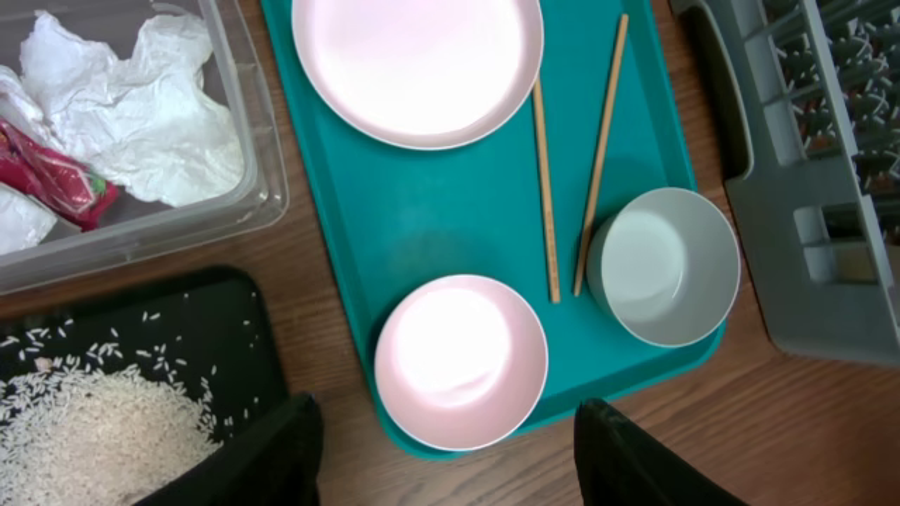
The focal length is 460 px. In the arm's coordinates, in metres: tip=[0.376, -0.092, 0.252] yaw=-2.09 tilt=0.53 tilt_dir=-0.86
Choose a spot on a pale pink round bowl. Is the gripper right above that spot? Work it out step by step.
Pale pink round bowl: pixel (460, 356)
Spot straight below the gripper: (387, 316)
Offset right in the picture ≈ 0.060 m
Offset up in the picture ≈ -0.035 m
Picture right, in the arm's axes = (cos(yaw), sin(yaw)) = (cos(-2.09), sin(-2.09)) = (-0.496, -0.868)
Picture up, in the arm's axes = (-sin(yaw), cos(yaw)) = (0.868, -0.496)
Move = offset right * picture right + offset up * picture up = 0.060 * (-0.496, -0.868) + (-0.035) * (0.868, -0.496) = (-0.060, -0.035) m
Target = tip + move = (0.376, -0.092) + (-0.060, -0.035) = (0.316, -0.127) m
Distance to move = sqrt((-0.060)^2 + (-0.035)^2) = 0.069 m
Lined up (within 0.02 m)? 0.069 >= 0.02, so no
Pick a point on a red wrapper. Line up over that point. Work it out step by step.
Red wrapper: pixel (38, 170)
Spot straight below the gripper: (387, 316)
Offset right in the picture ≈ -0.207 m
Offset up in the picture ≈ 0.087 m
Picture right, in the arm's axes = (cos(yaw), sin(yaw)) = (cos(-2.09), sin(-2.09)) = (-0.496, -0.868)
Picture up, in the arm's axes = (-sin(yaw), cos(yaw)) = (0.868, -0.496)
Move = offset right * picture right + offset up * picture up = -0.207 * (-0.496, -0.868) + 0.087 * (0.868, -0.496) = (0.178, 0.137) m
Target = tip + move = (0.376, -0.092) + (0.178, 0.137) = (0.554, 0.045) m
Distance to move = sqrt(0.178^2 + 0.137^2) = 0.225 m
Lined up already (within 0.02 m)? 0.225 >= 0.02, so no
